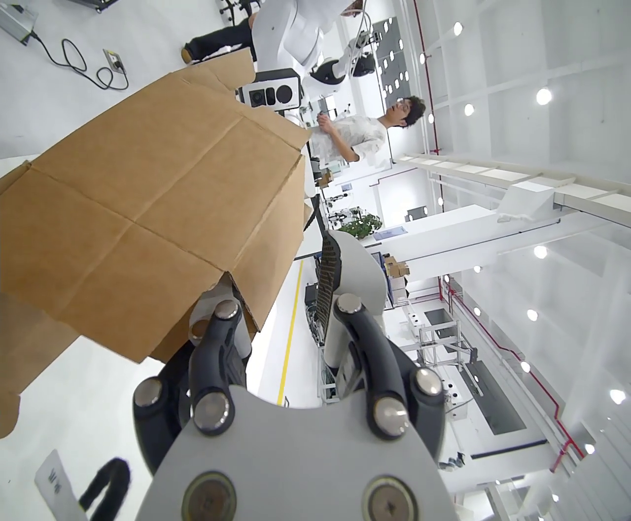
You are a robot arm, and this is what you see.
**Question:** How far off is pixel [330, 82] from whoever took this picture?
A: 0.66 m
B: 1.19 m
C: 3.93 m
D: 2.17 m
**Answer:** D

**Question:** How far is pixel [457, 131] from me, looking through this camera?
A: 2.88 m
B: 6.22 m
**Answer:** B

**Question:** whats closer to the camera pixel [514, 302] or pixel [276, 332]
A: pixel [276, 332]
B: pixel [514, 302]
**Answer:** A

**Question:** In this picture, how far from the camera is pixel [468, 438]?
A: 12.84 m
B: 5.84 m
C: 19.03 m
D: 8.66 m
**Answer:** B

**Question:** Tell me if pixel [500, 456] is nearer to the camera than 10 m.
A: Yes
B: No
**Answer:** A

